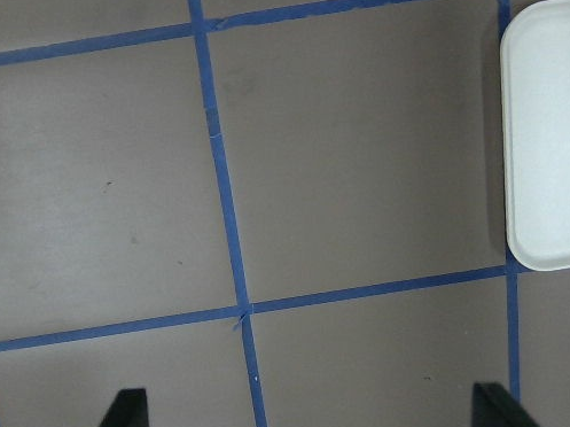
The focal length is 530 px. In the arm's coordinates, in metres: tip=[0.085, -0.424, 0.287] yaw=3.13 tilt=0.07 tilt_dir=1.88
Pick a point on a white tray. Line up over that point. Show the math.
White tray: pixel (567, 47)
Spot straight below the gripper: (273, 211)
Gap right in the image ≈ 0.238 m
Gap up in the image ≈ 0.128 m
Image right, in the arm's axes = (cos(yaw), sin(yaw)) = (cos(3.13), sin(3.13)) = (-1.000, 0.012)
Image up, in the arm's axes = (-sin(yaw), cos(yaw)) = (-0.012, -1.000)
Move = gap right * image right + gap up * image up = 0.238 * (-1.000, 0.012) + 0.128 * (-0.012, -1.000) = (-0.240, -0.125) m
New position = tip + move = (0.085, -0.424) + (-0.240, -0.125) = (-0.155, -0.549) m
Length of the move = sqrt((-0.240)^2 + (-0.125)^2) = 0.271 m
Lined up already (within 0.02 m)? 0.271 >= 0.02, so no
